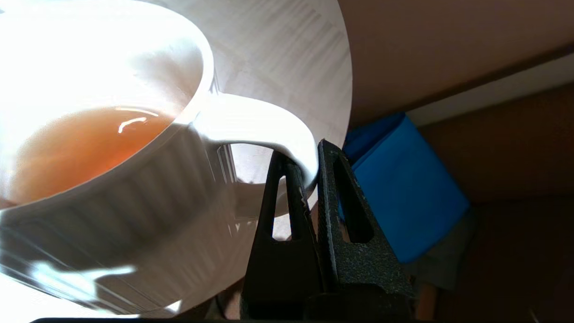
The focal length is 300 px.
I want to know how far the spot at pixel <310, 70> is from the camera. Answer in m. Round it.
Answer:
Approximately 0.36 m.
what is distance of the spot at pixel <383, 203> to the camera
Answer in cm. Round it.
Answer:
It's 64 cm away.
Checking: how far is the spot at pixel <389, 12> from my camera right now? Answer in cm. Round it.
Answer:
I'd say 52 cm.
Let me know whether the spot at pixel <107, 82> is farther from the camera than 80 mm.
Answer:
Yes.
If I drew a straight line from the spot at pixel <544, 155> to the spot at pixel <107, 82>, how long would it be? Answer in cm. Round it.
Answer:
My estimate is 71 cm.
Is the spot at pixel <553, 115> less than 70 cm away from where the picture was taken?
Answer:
Yes.
